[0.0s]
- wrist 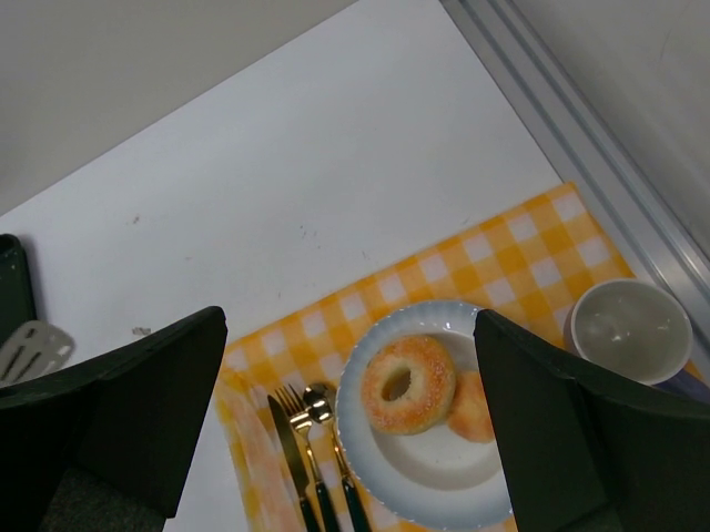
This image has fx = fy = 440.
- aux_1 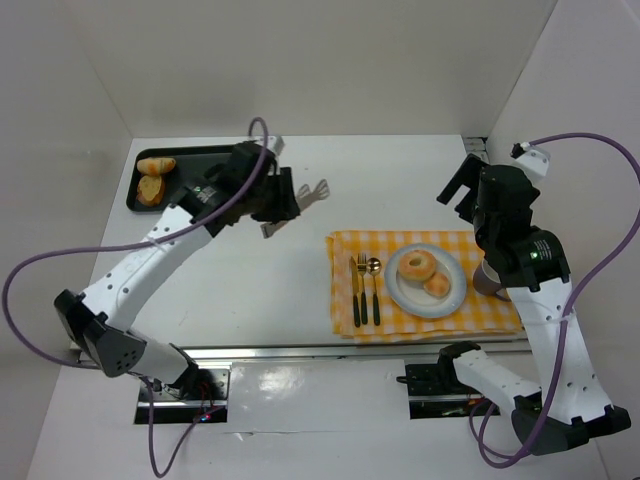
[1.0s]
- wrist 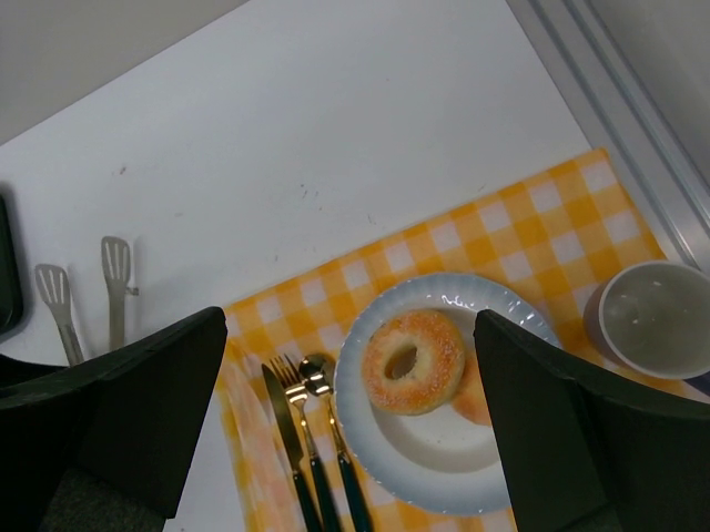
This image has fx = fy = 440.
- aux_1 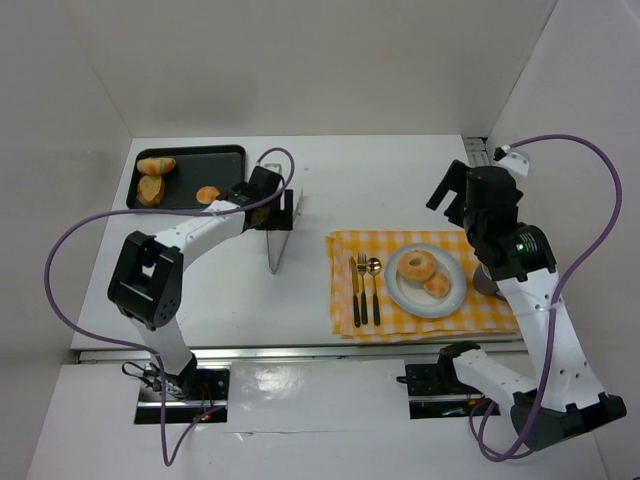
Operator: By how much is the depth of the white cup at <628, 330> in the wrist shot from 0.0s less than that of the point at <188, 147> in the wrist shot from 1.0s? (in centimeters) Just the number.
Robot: 15.9
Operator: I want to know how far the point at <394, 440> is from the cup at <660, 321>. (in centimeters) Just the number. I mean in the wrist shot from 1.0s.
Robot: 25.4
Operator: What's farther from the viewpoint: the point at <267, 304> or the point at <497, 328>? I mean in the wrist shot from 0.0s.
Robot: point at <267, 304>
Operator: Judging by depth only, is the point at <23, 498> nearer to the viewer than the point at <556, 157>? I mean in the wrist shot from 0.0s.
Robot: Yes.
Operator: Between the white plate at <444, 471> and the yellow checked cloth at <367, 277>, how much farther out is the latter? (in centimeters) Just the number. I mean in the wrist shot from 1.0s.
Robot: 6.2
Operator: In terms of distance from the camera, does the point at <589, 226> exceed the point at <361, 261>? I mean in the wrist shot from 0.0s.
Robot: No.
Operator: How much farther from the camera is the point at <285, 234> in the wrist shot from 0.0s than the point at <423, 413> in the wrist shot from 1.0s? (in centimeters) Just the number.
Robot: 18.1
